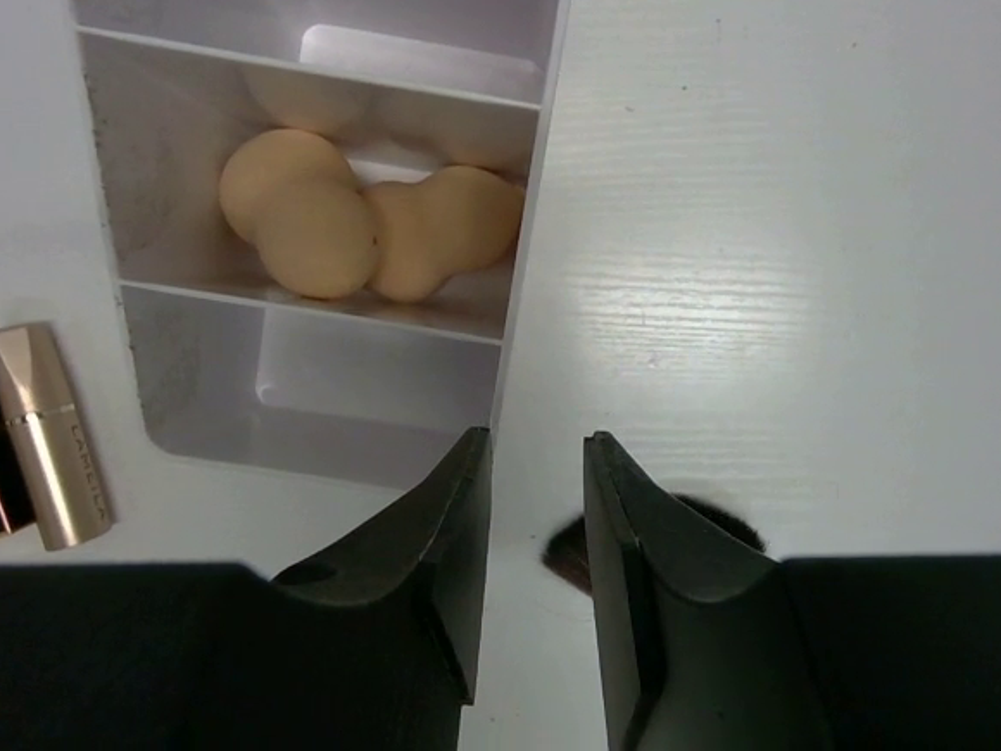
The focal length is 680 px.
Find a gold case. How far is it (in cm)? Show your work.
Position in the image: (54, 430)
Opposite edges: (13, 326), (83, 543)
Apparent size = sqrt((83 - 13)^2 + (543 - 326)^2) = 228 px
Actual size ≈ 7.9 cm
Depth = focal length * actual size / apparent size = 680 * 7.9 / 228 = 23.6 cm
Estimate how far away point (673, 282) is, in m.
0.248
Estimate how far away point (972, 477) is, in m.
0.258
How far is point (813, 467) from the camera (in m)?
0.256
